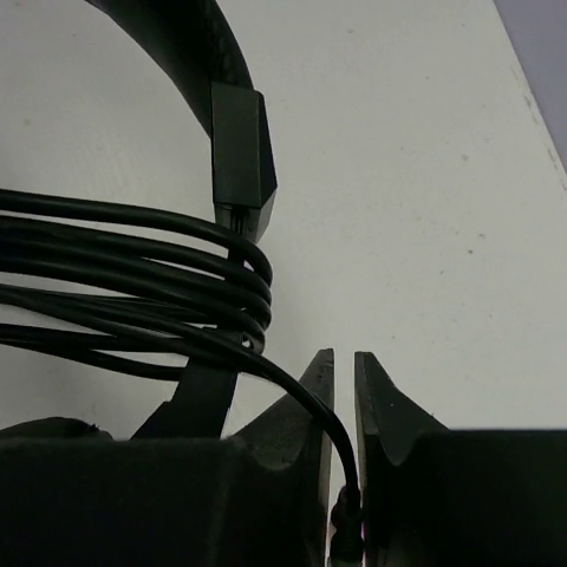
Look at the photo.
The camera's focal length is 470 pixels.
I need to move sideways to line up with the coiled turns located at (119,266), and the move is forty-four millimetres to the left.
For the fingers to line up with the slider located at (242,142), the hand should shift sixteen millimetres to the left.
